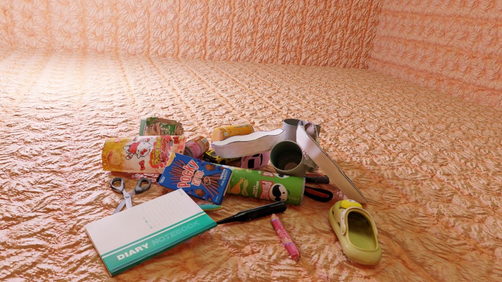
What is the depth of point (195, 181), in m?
0.83
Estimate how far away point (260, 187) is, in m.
0.84
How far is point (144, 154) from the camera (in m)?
0.89
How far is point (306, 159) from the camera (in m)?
1.05
